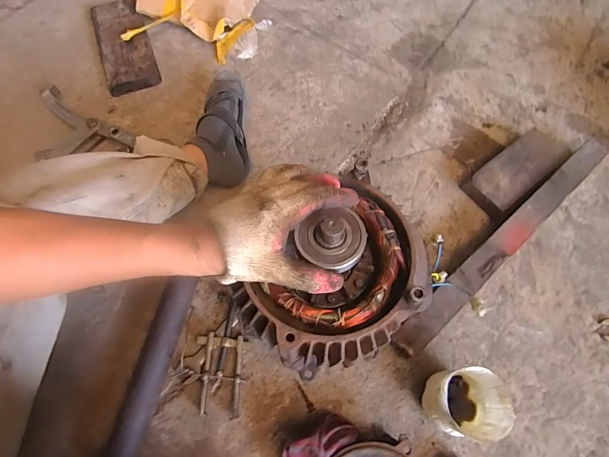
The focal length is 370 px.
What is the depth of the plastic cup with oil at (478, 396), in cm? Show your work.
Edge pixels: (421, 405), (512, 405)
Real span ~ 14.1 cm
Span in pixels = 512 - 421 = 91 px
Depth = focal length * real span / span in pixels = 370 * 14.1 / 91 = 57.3 cm
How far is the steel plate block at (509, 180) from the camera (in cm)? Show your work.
Edge pixels: (478, 206), (551, 138)
Real span ~ 21.2 cm
Span in pixels = sqrt((551 - 478)**2 + (206 - 138)**2) = 100 px
Depth = focal length * real span / span in pixels = 370 * 21.2 / 100 = 78.4 cm
